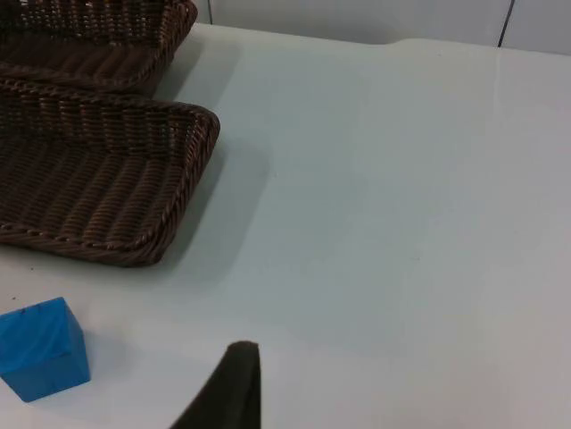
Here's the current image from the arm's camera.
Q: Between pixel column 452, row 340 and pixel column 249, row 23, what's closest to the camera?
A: Between pixel column 452, row 340 and pixel column 249, row 23, the one that comes first in depth is pixel column 452, row 340.
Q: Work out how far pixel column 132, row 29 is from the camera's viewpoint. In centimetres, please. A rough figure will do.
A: Seen from the camera, pixel column 132, row 29 lies at a depth of 69 cm.
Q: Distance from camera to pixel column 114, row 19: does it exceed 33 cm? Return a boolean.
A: true
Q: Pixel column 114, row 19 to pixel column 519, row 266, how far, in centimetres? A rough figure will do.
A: The 3D distance between pixel column 114, row 19 and pixel column 519, row 266 comes to 55 cm.
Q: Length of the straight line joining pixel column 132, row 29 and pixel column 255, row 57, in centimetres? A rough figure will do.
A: The real-world distance between pixel column 132, row 29 and pixel column 255, row 57 is approximately 16 cm.
